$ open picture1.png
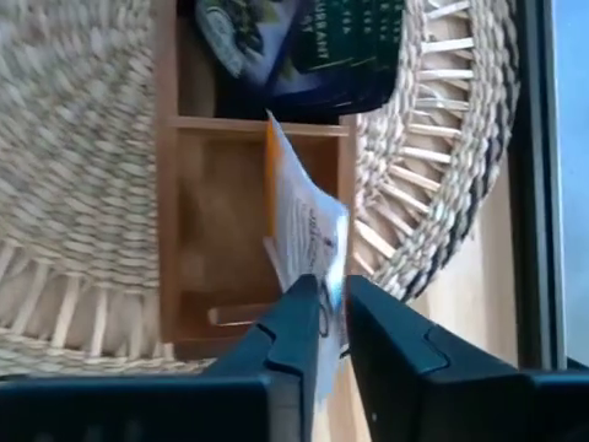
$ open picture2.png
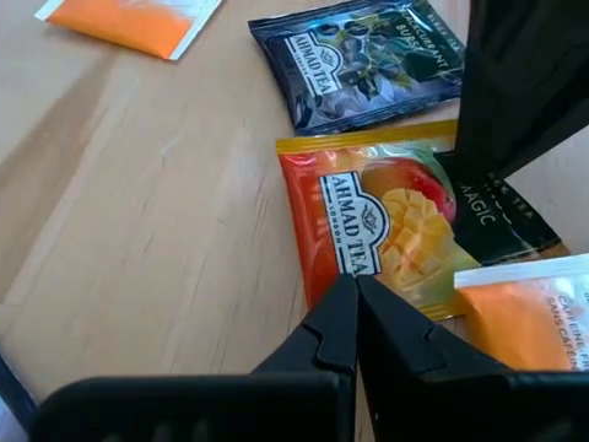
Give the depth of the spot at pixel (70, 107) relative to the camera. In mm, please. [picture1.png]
177

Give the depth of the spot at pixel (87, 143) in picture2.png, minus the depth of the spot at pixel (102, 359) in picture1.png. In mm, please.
-80

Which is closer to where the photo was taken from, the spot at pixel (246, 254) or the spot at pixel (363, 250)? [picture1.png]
spot at pixel (246, 254)

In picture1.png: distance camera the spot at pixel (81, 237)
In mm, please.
184

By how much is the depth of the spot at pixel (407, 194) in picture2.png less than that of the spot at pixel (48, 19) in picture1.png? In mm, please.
72

